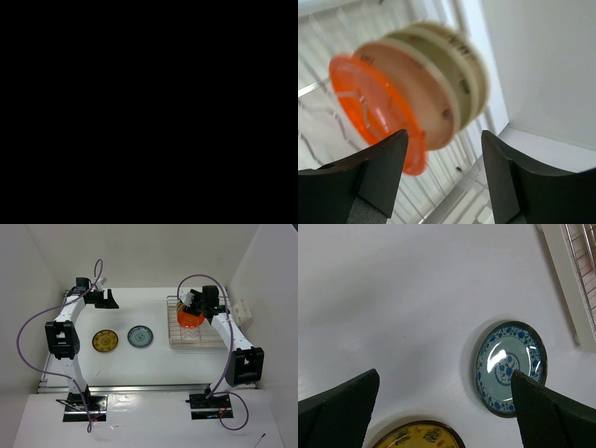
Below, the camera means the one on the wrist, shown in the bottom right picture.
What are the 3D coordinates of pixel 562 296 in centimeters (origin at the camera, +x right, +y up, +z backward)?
(22.0, 7.4, -42.8)

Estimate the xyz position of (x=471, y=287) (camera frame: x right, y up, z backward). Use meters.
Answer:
(0.035, 0.070, -0.332)

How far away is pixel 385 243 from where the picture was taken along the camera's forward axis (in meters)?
0.277

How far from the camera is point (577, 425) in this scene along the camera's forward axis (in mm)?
66

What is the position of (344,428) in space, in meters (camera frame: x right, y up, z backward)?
(-0.046, -0.042, -0.101)

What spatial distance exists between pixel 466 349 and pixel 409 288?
11.5 centimetres

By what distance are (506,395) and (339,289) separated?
0.276m

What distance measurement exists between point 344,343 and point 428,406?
0.131m

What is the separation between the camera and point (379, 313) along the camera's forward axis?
271 millimetres

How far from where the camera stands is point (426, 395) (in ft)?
0.975

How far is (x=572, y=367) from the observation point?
441 mm

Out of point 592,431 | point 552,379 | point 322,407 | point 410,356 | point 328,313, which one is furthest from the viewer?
point 552,379

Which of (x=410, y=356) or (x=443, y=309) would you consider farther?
(x=443, y=309)

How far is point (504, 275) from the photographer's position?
1.184ft

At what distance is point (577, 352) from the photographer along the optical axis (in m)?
0.449

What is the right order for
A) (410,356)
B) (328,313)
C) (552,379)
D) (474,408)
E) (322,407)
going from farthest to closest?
(552,379)
(474,408)
(410,356)
(328,313)
(322,407)

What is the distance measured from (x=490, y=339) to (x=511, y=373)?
72mm

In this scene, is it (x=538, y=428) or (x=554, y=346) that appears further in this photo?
(x=554, y=346)

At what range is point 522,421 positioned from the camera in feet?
0.384

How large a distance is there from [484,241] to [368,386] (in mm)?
292

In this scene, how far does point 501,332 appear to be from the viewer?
0.347 meters

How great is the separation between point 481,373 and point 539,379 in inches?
4.72

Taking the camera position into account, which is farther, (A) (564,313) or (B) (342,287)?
(A) (564,313)
